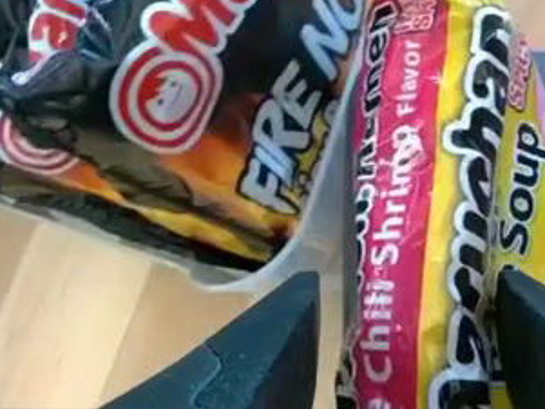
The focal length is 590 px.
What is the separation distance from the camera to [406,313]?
9.3 cm

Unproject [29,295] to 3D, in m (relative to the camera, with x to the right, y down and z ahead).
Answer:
(-0.104, 0.040, 0.272)

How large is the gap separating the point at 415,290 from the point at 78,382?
0.637 feet

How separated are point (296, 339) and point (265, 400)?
14mm

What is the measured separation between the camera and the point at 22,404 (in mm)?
259

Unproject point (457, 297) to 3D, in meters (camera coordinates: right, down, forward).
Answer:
(0.030, 0.015, 0.092)

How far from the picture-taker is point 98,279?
0.849 ft

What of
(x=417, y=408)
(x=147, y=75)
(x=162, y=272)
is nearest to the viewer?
(x=417, y=408)

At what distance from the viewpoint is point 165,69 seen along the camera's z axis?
0.114 meters

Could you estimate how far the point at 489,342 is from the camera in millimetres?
95

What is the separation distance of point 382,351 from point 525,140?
0.055m

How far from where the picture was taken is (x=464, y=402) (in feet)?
0.291

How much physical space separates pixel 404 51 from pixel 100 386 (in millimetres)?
193

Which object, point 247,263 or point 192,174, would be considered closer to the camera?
point 192,174

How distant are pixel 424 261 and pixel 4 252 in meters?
0.239

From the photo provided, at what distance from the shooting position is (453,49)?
0.344 ft

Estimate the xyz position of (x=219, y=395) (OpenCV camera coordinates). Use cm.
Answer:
(-0.5, 2.0, 6.4)

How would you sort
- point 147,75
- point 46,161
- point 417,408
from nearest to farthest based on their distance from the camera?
point 417,408 < point 147,75 < point 46,161

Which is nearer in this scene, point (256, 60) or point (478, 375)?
point (478, 375)

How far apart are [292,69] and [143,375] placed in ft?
0.504

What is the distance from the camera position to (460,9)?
0.350 feet

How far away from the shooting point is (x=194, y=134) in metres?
0.122

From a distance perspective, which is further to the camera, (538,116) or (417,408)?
(538,116)
